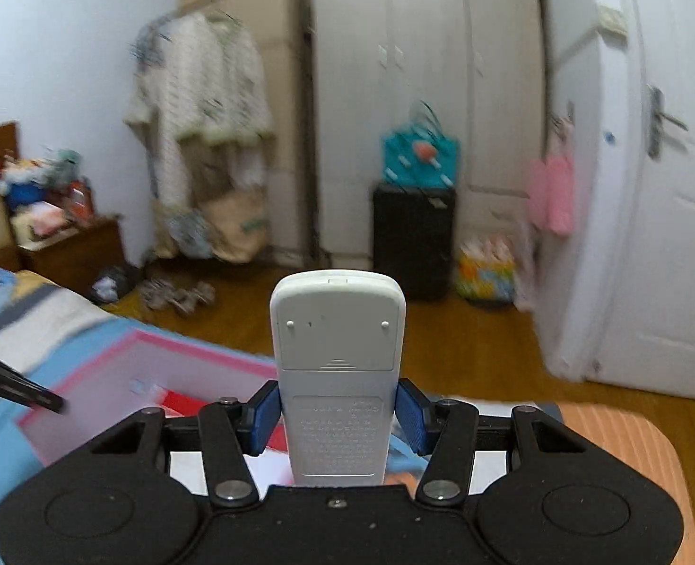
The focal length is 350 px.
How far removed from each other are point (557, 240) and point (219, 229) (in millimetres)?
1450

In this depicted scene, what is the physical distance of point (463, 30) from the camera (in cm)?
121.1

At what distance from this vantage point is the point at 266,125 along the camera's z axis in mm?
1561

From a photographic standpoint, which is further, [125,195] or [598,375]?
[125,195]

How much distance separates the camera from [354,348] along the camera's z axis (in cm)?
11.6

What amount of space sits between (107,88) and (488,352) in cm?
216.1

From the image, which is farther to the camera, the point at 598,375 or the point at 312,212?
the point at 312,212

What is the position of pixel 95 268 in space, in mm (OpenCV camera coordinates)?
(-999, -77, 1145)

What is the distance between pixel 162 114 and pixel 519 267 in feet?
5.563

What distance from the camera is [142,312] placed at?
1.220 metres

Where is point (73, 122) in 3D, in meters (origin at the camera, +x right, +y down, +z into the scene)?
(-1.286, -0.802, 1.172)

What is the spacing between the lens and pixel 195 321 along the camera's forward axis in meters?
1.451

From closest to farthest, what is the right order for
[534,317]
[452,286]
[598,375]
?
1. [598,375]
2. [534,317]
3. [452,286]

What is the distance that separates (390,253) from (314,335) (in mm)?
1427

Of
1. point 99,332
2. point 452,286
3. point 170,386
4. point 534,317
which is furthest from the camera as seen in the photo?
point 452,286

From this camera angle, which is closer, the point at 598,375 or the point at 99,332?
the point at 99,332

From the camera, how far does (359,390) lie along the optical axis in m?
0.121

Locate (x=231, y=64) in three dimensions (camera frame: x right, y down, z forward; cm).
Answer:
(-50.9, -100.0, 131.3)

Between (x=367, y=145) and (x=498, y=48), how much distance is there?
0.783m

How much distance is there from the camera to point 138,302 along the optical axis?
120.2 cm

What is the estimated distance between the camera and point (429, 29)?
1.243 m

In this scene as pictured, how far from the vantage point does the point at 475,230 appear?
5.229ft

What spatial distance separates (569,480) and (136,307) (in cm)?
142.8
